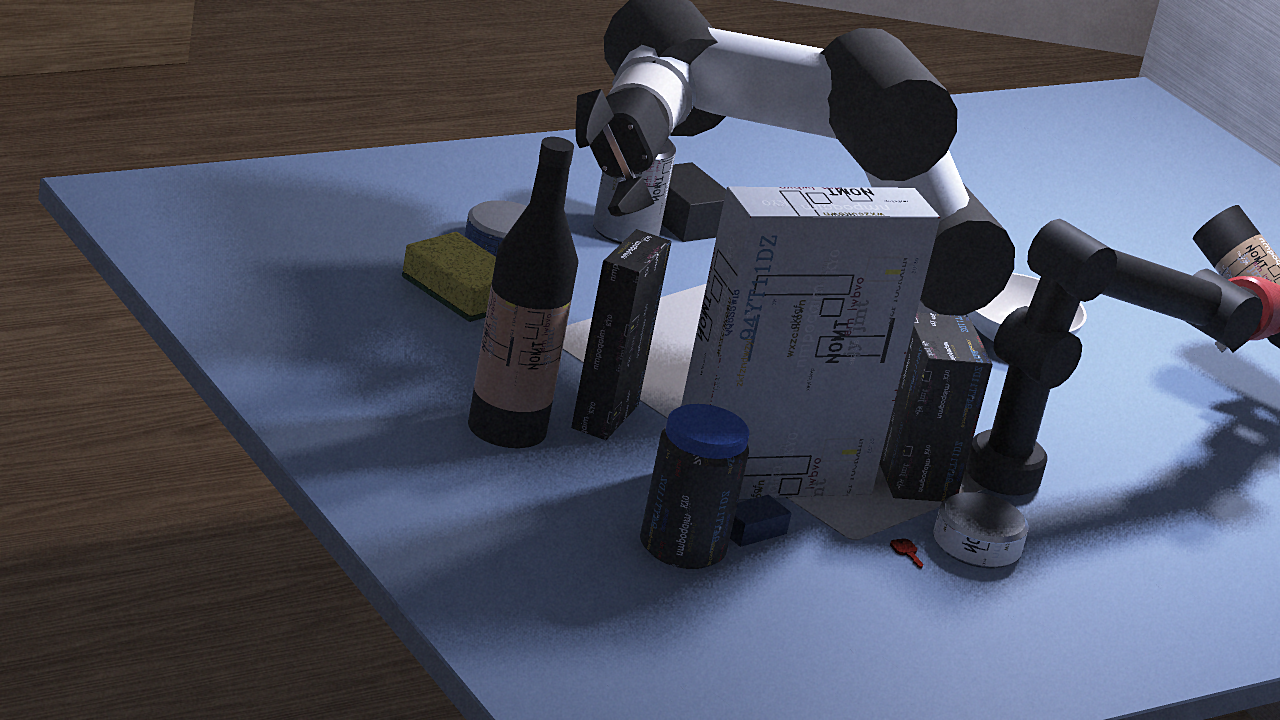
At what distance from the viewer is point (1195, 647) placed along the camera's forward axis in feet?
8.97

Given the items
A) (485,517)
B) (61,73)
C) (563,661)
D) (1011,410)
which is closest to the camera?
(563,661)

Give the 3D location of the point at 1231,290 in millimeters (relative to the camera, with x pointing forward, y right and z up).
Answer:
(2940, 579, 68)

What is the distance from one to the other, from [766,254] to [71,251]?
2038mm

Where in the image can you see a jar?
(695, 486)

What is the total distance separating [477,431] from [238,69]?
8.039ft

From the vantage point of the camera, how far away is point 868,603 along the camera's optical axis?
2.70m

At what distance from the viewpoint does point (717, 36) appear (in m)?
2.99

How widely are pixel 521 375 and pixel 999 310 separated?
2.238ft

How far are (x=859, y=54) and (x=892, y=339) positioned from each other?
0.978 feet

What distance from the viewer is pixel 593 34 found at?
5.58 m

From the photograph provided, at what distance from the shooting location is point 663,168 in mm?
3215

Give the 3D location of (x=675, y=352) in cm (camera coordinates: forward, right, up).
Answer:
(305.3, 3.6, 0.8)

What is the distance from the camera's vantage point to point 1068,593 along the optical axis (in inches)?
109.36

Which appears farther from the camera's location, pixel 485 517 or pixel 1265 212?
pixel 1265 212

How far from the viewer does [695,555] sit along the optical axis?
2686 mm

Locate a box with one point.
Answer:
[621,333]

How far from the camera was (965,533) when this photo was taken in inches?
109.31

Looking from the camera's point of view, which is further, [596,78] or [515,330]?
[596,78]
